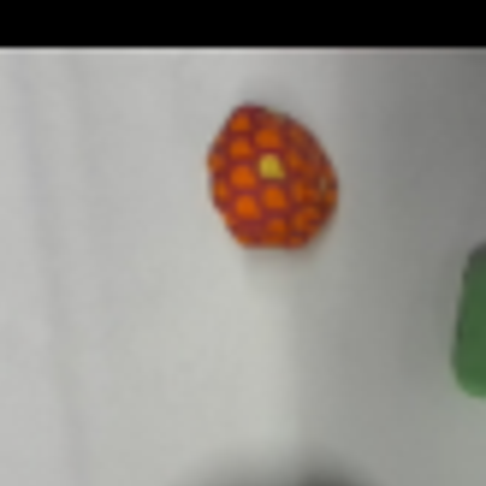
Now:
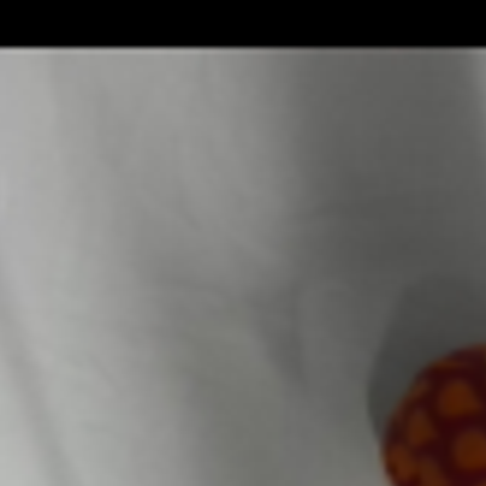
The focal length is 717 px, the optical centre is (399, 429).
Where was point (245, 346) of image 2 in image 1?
[148, 94]
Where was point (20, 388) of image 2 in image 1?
[16, 94]
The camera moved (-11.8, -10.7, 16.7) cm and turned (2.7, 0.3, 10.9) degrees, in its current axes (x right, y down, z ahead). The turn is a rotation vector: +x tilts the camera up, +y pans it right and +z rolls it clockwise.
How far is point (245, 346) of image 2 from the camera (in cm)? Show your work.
Match in image 1: (148, 94)
Lens distortion: small
With the camera's turn undone = (148, 94) rotated by (-2.7, -0.3, -10.9) degrees = (94, 186)
Parallax in y = 186 − 346 = -160 px
Pixels from centre = 186 − 429 = -243 px
Depth = (focal length × move down − pixels from centre × move ahead) / parallax = (717 × (-10.7) − (-243) × 16.7) / (-160) = (-7671.9 − (-4058.1)) / (-160) = -3613.8 / (-160) = 22.6 cm
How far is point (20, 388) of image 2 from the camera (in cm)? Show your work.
Match in image 1: (16, 94)
Lens distortion: small
With the camera's turn undone = (16, 94) rotated by (-2.7, -0.3, -10.9) degrees = (-34, 210)
Parallax in y = 210 − 388 = -178 px
Pixels from centre = 210 − 429 = -219 px
Depth = (focal length × move down − pixels from centre × move ahead) / parallax = (717 × (-10.7) − (-219) × 16.7) / (-178) = (-7671.9 − (-3657.3)) / (-178) = -4014.6 / (-178) = 22.6 cm
